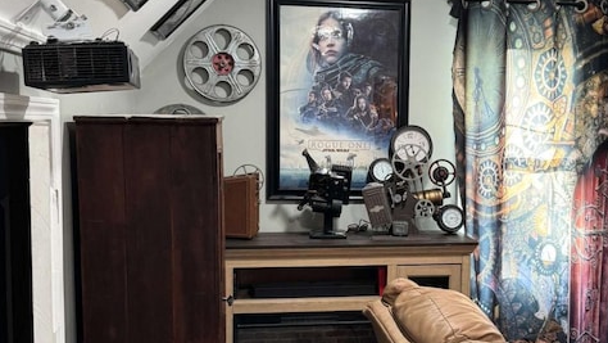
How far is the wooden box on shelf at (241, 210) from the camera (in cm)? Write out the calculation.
Edge pixels: (241, 173), (241, 239)
True size ≈ 32.2 cm
Size in pixels = 239 − 173 = 66 px
Focal length ≈ 710 px
Depth = focal length × true size / size in pixels = 710 × 32.2 / 66 = 346.4 cm
